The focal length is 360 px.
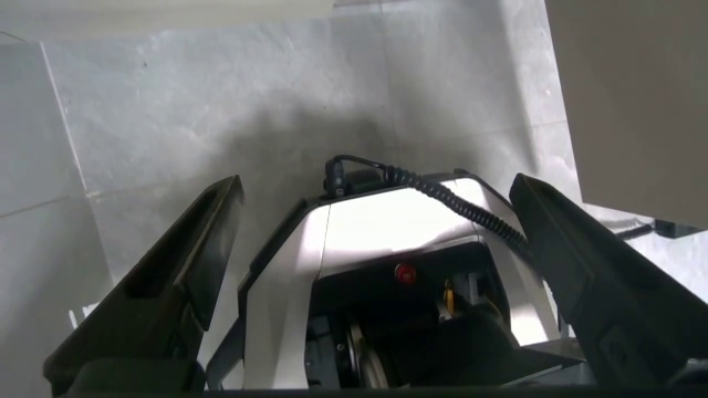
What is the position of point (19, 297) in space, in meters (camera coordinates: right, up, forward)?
(-0.421, -0.121, 0.451)

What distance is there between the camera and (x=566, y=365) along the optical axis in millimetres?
346

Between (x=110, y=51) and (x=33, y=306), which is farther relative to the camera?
(x=110, y=51)

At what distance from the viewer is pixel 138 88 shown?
596 millimetres

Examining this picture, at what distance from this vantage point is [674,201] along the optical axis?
52.8 cm

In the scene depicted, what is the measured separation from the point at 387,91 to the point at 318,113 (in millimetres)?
143

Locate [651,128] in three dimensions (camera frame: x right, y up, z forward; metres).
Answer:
(0.443, 0.110, 0.523)

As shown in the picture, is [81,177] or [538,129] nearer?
[81,177]

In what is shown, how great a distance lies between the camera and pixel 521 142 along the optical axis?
78.0 centimetres

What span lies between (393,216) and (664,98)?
0.411 meters

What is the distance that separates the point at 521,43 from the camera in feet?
2.409

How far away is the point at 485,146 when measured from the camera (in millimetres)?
763

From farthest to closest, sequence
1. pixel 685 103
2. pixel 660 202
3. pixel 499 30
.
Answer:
pixel 499 30
pixel 660 202
pixel 685 103

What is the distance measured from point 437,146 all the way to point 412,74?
0.499 ft

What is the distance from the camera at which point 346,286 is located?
1.631ft

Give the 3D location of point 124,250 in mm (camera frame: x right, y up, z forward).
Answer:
(-407, -85, 639)

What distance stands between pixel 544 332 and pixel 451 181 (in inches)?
12.32

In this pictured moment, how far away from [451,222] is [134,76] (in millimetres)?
562

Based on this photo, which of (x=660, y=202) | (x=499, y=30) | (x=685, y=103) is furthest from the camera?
(x=499, y=30)

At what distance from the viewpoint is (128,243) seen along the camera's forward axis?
638 mm

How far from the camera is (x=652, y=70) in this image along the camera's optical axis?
0.492m

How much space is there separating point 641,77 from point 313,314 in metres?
0.578

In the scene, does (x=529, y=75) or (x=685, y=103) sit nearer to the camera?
(x=685, y=103)
